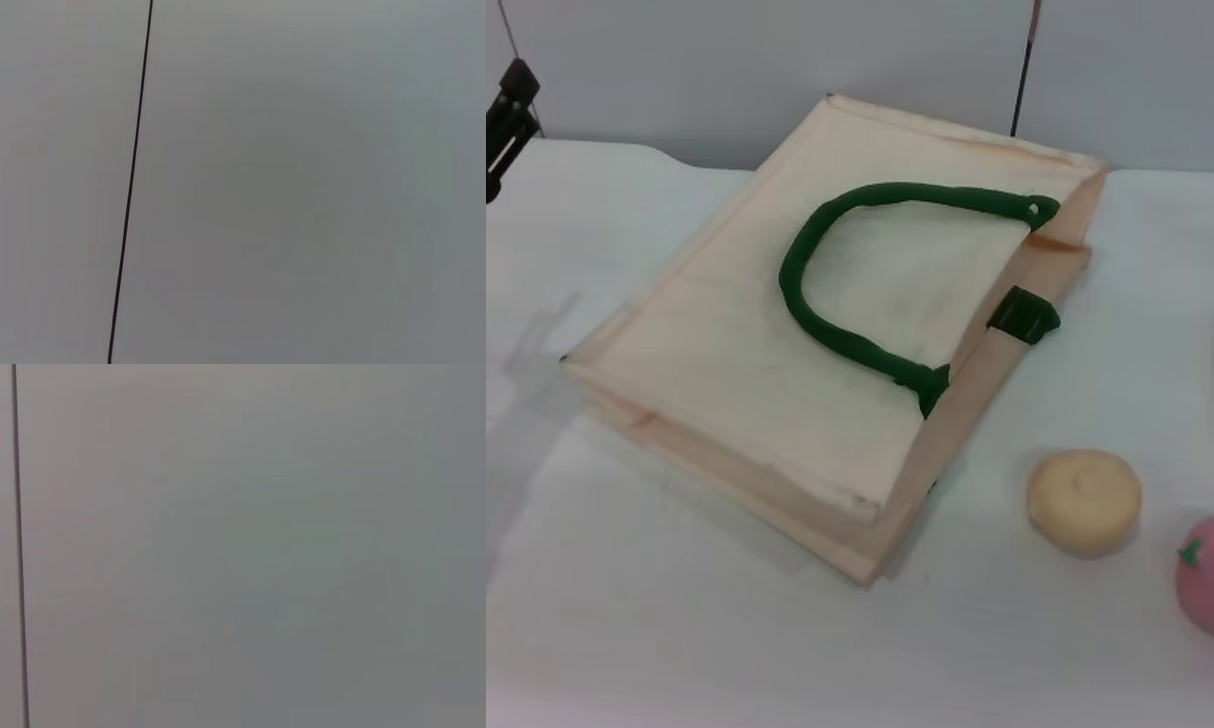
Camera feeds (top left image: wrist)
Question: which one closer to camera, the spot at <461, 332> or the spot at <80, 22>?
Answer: the spot at <80, 22>

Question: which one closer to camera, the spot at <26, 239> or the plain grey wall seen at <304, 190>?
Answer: the spot at <26, 239>

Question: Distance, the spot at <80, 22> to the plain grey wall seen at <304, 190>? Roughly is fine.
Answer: 224 mm

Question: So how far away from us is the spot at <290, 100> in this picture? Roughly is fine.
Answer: 410 mm

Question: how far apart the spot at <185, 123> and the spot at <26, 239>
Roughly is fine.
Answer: 145 mm

